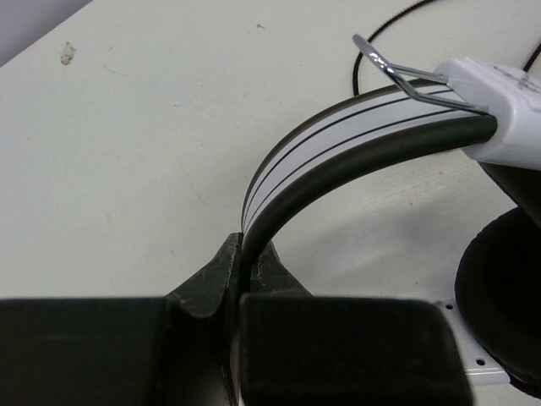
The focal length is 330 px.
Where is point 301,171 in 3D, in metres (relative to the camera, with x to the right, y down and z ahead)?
(0.011, -0.010, 0.097)

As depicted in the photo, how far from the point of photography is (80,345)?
3.1cm

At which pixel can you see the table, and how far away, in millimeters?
[127,169], 384 millimeters

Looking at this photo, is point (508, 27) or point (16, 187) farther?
point (16, 187)

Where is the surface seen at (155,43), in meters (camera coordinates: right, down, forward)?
(-0.129, -0.194, 0.392)

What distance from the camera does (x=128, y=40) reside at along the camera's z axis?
1.329 ft

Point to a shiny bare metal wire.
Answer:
(380, 60)

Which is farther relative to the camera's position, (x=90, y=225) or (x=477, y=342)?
(x=90, y=225)

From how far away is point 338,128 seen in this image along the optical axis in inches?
3.95

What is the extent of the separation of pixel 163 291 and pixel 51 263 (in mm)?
162

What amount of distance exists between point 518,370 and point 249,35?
356mm

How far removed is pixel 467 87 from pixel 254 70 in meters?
0.29

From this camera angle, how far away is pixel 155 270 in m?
0.36

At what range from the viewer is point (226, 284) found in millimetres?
90

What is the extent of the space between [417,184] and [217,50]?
0.25 metres

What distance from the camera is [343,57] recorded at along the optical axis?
322 millimetres

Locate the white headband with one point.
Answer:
(338, 135)

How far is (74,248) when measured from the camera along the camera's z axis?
394 millimetres

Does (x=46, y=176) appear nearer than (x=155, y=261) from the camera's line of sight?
No

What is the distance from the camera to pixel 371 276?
0.962 feet
